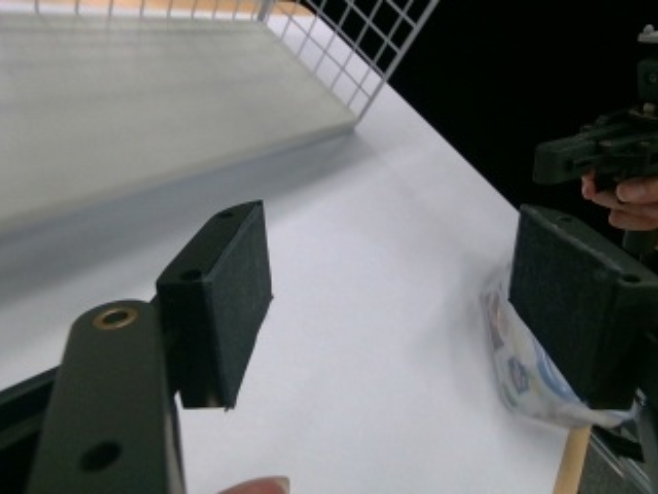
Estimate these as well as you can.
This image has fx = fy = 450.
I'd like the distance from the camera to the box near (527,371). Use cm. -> The box near (527,371) sits about 29.5 centimeters away.
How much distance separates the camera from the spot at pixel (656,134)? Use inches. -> I'd estimate 11.2 inches.
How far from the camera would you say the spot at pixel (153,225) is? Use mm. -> The camera is 273 millimeters from the spot at pixel (153,225).
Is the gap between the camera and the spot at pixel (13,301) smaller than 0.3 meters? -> Yes
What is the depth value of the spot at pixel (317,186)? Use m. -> Approximately 0.369 meters.
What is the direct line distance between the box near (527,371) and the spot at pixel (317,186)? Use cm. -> Roughly 21.1 centimeters in a straight line.
